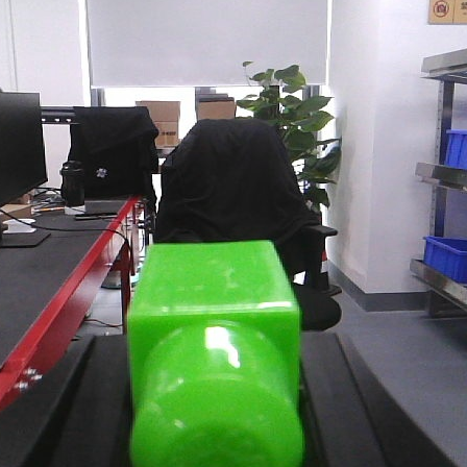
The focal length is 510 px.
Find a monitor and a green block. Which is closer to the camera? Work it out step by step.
Monitor: at (7, 118), depth ≈ 148.1 cm
Green block: at (214, 314), depth ≈ 9.0 cm
Depths: 9.0 < 148.1
Closer: green block
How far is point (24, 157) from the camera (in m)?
1.647
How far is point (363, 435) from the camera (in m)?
0.079
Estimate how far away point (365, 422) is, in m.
0.082
